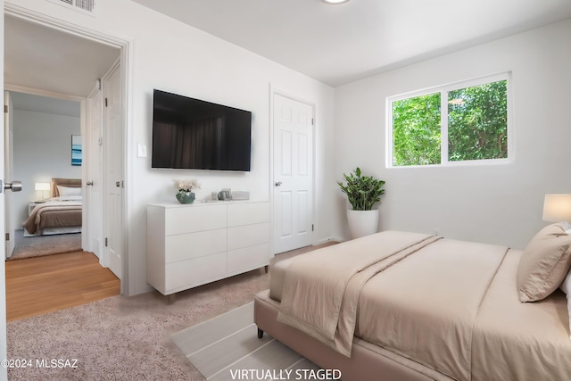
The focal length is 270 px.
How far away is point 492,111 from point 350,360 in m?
3.27

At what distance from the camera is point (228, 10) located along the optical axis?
2459mm

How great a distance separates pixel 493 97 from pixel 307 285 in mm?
3225

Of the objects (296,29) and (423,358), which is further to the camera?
(296,29)

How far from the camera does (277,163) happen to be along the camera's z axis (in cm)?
365

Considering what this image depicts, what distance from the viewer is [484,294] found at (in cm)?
117

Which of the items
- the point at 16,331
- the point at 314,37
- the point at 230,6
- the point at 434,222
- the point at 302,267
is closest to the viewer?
the point at 302,267

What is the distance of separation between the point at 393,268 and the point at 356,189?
2.51 metres

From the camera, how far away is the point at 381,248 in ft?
5.83

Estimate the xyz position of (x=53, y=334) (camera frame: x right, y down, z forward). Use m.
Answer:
(-1.50, 0.93, 1.77)

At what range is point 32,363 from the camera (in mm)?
1491

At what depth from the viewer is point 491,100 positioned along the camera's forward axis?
3.14 meters

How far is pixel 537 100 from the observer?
2770 millimetres

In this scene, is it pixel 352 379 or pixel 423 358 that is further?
pixel 352 379

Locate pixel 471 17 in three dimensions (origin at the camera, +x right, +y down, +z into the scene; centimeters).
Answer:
(173, -161, 255)

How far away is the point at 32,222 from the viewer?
4.64 m

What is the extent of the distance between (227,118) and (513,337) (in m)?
2.80

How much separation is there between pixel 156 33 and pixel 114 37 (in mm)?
379

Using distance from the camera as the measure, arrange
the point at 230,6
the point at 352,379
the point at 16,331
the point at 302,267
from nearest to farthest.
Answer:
the point at 352,379, the point at 302,267, the point at 16,331, the point at 230,6

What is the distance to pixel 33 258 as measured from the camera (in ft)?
11.4

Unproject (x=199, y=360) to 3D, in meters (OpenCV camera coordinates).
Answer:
(-0.48, 0.95, 1.53)

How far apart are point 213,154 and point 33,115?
5590 millimetres

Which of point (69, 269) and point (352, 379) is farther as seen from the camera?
point (69, 269)
